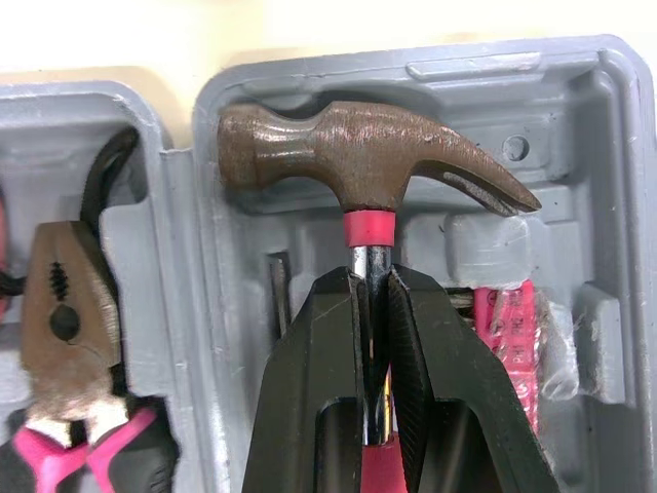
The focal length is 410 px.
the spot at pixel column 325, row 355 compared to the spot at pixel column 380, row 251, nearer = spot at pixel column 325, row 355
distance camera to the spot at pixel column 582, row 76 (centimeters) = 11.0
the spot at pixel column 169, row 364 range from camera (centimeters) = 10.9
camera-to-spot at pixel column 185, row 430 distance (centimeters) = 11.0
